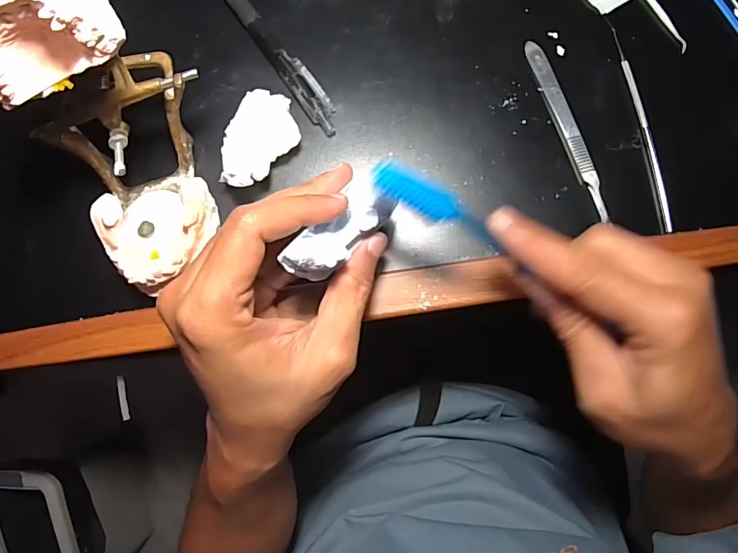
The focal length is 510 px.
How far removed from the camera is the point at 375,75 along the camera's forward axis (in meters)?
0.288

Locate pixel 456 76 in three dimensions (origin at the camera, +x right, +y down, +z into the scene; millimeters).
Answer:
(53, -122, 287)

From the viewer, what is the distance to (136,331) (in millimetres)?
269

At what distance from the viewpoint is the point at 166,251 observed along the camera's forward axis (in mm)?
265

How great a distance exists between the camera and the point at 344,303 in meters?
0.229

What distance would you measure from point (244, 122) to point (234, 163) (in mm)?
26

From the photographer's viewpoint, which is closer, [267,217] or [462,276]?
[267,217]

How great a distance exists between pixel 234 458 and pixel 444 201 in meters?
0.164

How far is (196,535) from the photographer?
1.031 ft

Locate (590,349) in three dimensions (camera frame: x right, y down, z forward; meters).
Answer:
(0.099, 0.031, 0.210)

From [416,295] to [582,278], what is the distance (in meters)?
0.100

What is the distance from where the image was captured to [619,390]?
199 mm

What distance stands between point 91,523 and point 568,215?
0.919 m

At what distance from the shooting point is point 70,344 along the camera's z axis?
0.887 ft

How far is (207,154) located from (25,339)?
0.169 meters

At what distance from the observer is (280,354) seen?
214 mm

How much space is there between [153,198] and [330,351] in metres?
0.142

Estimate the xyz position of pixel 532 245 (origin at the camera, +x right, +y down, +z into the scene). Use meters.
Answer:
(0.068, -0.014, 0.205)

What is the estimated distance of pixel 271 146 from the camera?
10.52 inches
